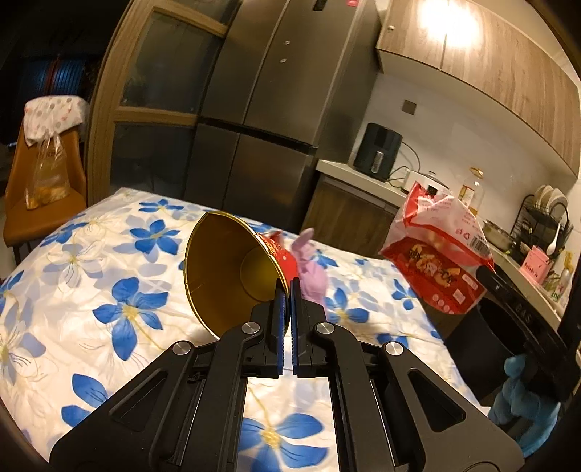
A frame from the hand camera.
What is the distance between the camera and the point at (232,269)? I'd say 15.6 cm.
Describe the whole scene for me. You are in a kitchen, looking over a table covered with a white cloth that has a blue flower pattern, with a round brown object in front of your gripper. Behind it are a tall dark grey refrigerator and a wooden chair with a clear plastic bag hanging from it. On the right, a counter with a black appliance and a dish rack sits below wood-grain cabinets, and a red and white plastic package is held up by another black gripper.
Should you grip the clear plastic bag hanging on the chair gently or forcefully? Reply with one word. Gently
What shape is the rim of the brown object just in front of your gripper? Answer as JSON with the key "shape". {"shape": "round"}
